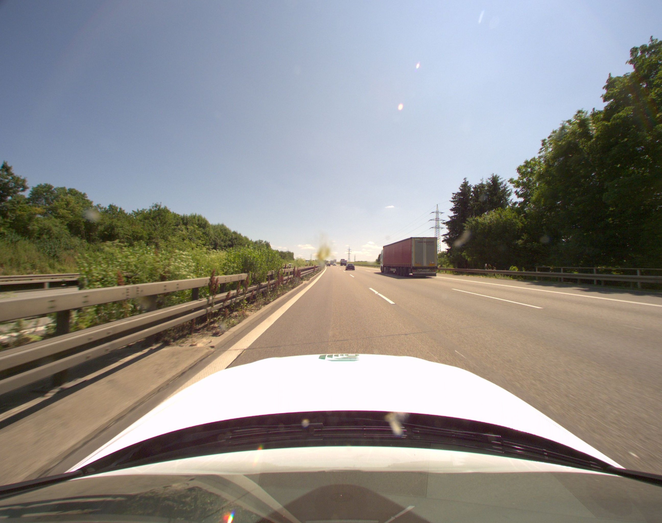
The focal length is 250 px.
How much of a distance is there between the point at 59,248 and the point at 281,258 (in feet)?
92.8

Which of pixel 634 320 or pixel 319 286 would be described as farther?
pixel 319 286

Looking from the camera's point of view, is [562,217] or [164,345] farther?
[562,217]

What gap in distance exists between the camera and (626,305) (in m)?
8.57

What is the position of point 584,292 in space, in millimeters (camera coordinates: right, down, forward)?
(11995, 1559, 11919)

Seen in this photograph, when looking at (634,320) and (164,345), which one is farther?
(634,320)

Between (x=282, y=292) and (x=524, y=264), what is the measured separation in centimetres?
2364

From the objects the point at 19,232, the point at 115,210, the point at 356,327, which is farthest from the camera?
the point at 115,210

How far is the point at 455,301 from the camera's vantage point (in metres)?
9.70

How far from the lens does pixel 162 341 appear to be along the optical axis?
4.33 m

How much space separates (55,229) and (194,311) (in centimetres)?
3533

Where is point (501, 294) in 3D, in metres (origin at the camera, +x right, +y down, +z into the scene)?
(7.95, 1.60, 11.83)

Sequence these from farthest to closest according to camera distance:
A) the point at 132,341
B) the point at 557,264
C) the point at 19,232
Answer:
1. the point at 19,232
2. the point at 557,264
3. the point at 132,341

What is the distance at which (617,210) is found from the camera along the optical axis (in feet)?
52.3

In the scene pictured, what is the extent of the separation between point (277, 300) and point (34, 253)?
28639 millimetres

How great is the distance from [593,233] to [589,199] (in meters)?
3.29

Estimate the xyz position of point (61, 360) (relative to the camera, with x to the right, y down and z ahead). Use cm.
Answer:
(-273, 98, 246)

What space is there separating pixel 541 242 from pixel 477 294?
58.2 ft

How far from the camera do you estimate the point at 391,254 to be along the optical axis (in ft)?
108

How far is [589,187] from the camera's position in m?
21.5

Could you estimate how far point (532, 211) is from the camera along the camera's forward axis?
2461 cm

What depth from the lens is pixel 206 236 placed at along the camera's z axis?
56.4m

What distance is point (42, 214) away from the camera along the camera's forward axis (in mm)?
24913
